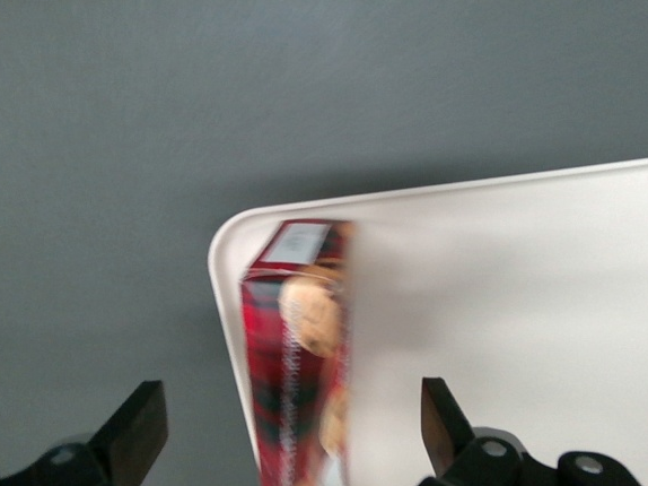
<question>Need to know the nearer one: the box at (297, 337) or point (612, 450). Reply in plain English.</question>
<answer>The closer one is the box at (297, 337).</answer>
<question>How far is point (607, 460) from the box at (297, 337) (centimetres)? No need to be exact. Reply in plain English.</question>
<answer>My estimate is 8 centimeters.</answer>
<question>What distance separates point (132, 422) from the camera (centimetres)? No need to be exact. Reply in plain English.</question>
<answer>About 12 centimeters from the camera.</answer>
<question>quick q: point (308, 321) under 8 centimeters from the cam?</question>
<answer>nope</answer>
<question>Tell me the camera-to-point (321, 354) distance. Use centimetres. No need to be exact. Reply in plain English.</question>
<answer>Looks like 13 centimeters.</answer>
